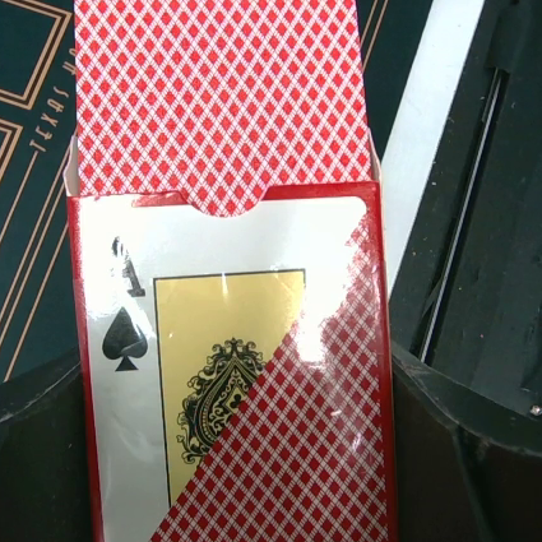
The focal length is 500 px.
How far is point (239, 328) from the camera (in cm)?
10.0
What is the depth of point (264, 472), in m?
0.100
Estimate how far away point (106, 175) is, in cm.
10.1
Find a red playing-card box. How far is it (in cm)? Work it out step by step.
Pixel: (225, 202)
Endpoints: (76, 287), (383, 269)
Apparent size = sqrt((383 - 76)^2 + (287 - 269)^2) = 308 px
Real size: about 6.2 cm
Distance from the camera = focal length * real size / apparent size = 500 * 6.2 / 308 = 10.1 cm
